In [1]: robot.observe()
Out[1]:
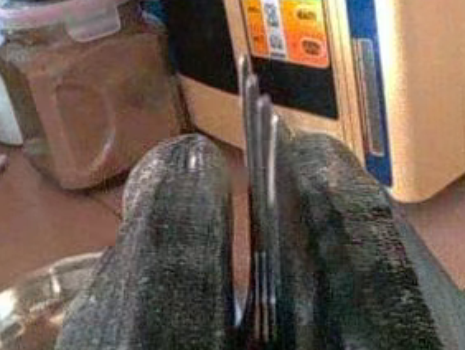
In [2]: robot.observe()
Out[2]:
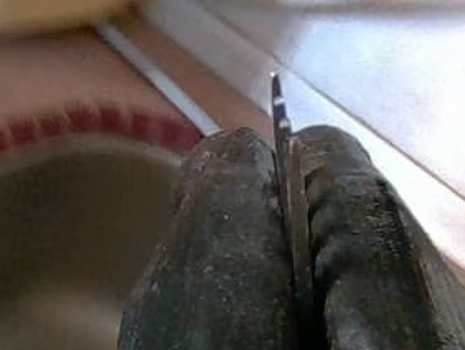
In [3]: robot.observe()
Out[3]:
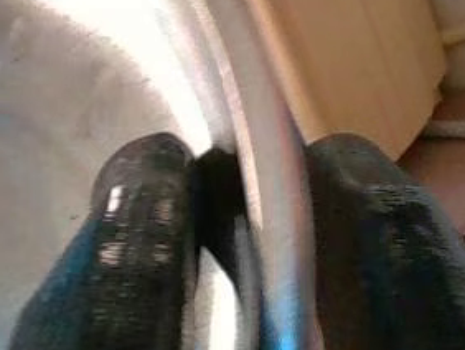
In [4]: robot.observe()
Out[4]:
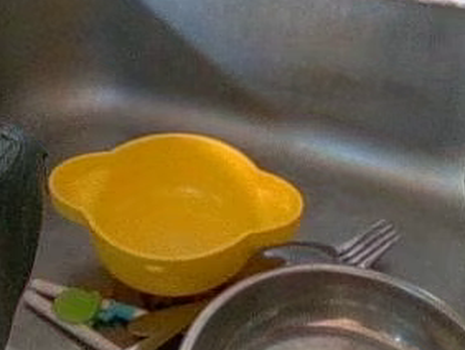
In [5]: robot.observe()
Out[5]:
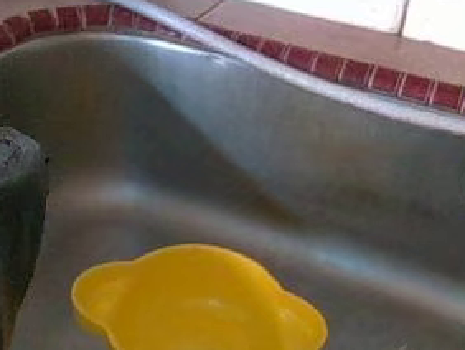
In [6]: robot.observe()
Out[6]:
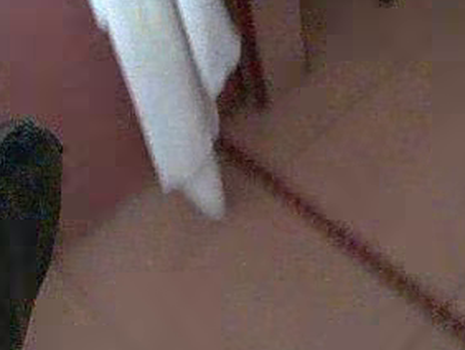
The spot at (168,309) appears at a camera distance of 0.901 m.
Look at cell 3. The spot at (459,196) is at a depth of 0.361 m.
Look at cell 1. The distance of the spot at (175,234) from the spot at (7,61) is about 0.441 m.
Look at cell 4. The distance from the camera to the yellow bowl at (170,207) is 0.412 m.
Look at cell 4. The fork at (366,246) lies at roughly 0.420 m from the camera.
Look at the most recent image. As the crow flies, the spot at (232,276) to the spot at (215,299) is 0.040 m.
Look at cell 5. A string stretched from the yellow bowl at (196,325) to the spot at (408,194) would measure 0.157 m.
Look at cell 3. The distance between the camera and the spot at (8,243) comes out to 0.138 m.
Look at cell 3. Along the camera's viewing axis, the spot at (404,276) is 0.065 m out.
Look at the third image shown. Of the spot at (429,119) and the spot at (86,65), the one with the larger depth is the spot at (429,119).
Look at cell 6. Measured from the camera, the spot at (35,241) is 0.089 m away.
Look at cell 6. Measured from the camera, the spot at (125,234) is 0.977 m away.
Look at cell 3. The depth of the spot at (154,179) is 0.078 m.
